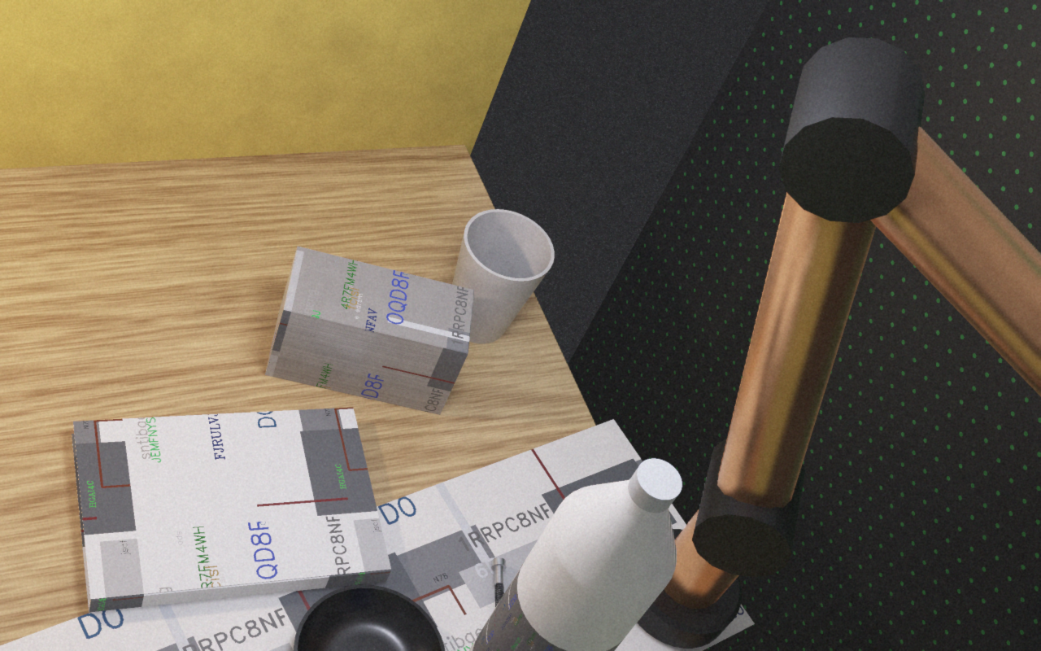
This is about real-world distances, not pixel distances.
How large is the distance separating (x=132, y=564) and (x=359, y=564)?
0.174 m

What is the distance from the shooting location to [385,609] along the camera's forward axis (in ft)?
3.544

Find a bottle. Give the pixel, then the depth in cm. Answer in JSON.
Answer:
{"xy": [591, 568], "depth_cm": 88.1}

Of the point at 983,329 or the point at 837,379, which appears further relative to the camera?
the point at 837,379

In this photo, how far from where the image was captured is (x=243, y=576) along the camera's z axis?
1052mm

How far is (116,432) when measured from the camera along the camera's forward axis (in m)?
1.096

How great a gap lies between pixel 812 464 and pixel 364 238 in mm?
553

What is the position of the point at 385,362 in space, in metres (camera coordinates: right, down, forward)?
(-0.115, 0.032, 1.176)

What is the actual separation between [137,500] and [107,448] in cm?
5.1

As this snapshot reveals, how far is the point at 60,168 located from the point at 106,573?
0.432m

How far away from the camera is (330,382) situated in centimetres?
120.1

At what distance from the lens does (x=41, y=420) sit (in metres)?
1.105

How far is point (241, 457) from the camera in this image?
1.117 metres

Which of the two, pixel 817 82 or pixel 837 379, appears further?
pixel 837 379

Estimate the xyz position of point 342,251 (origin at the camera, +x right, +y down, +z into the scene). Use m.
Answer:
(-0.170, -0.071, 1.316)

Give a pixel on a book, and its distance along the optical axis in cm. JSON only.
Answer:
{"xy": [224, 506], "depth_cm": 108.5}

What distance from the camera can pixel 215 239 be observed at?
4.188 ft

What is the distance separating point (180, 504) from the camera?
1074 millimetres

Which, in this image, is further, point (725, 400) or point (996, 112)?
point (725, 400)
